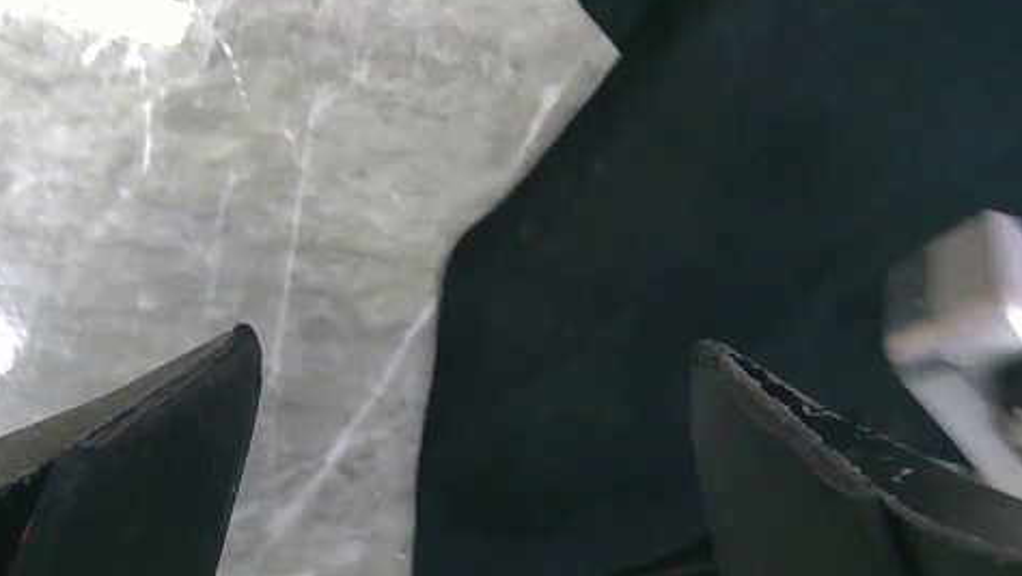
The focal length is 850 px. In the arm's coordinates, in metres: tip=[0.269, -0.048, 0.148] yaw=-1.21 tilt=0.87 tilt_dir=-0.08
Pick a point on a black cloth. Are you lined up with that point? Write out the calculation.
Black cloth: pixel (900, 11)
Where the gripper would land if lowered vertically: (299, 263)
Error right in the picture ≈ 0.256 m
Error up in the picture ≈ 0.098 m
Picture right, in the arm's axes = (cos(yaw), sin(yaw)) = (cos(-1.21), sin(-1.21)) = (0.353, -0.936)
Picture up, in the arm's axes = (-sin(yaw), cos(yaw)) = (0.936, 0.353)
Move = error right · picture right + error up · picture up = 0.256 · (0.353, -0.936) + 0.098 · (0.936, 0.353) = (0.182, -0.205) m
Goal = tip + move = (0.269, -0.048) + (0.182, -0.205) = (0.451, -0.253) m
Distance to move = √(0.182² + (-0.205)²) = 0.274 m
Lined up (within 0.02 m)? 0.274 ≥ 0.02, so no
